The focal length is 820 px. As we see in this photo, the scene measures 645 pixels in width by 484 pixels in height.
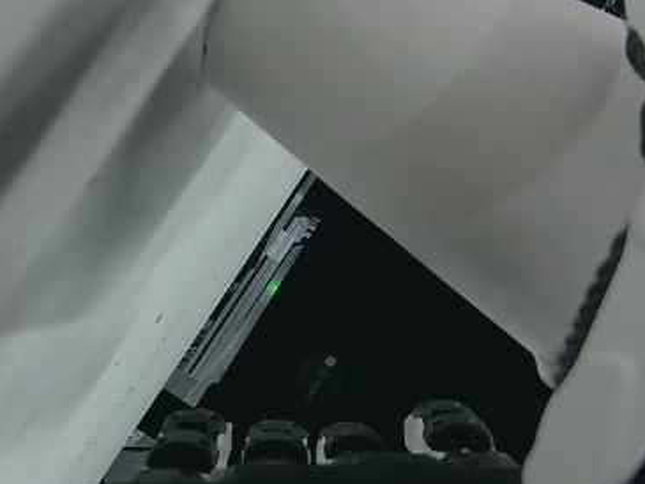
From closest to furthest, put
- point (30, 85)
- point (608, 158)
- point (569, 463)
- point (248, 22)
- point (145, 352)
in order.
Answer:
point (569, 463), point (30, 85), point (608, 158), point (248, 22), point (145, 352)

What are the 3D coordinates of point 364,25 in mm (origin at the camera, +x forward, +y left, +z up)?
(157, -8, 41)

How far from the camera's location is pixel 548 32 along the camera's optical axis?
0.497 ft

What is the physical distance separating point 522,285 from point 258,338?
21.66 inches

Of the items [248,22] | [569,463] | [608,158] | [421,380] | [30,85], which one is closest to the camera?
[569,463]

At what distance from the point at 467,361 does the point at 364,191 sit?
0.523 m

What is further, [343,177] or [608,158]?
[343,177]

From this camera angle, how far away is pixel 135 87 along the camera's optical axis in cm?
15.5

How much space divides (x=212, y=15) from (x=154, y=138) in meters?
0.032

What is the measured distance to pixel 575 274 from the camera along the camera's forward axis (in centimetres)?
14.8

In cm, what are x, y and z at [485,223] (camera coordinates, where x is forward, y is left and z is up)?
(15.6, -3.0, 0.4)

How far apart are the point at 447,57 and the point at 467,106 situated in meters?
0.010

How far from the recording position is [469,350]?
673 millimetres

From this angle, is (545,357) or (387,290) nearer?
(545,357)

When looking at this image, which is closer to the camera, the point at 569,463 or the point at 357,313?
the point at 569,463

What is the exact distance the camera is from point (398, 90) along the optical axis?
0.508ft

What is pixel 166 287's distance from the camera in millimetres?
308

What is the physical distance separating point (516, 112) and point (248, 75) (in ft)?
0.190

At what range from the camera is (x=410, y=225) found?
0.552ft

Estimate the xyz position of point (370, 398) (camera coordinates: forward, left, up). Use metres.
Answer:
(0.683, -0.039, -0.129)

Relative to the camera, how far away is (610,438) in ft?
0.253

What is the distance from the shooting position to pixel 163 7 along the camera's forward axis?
0.144m
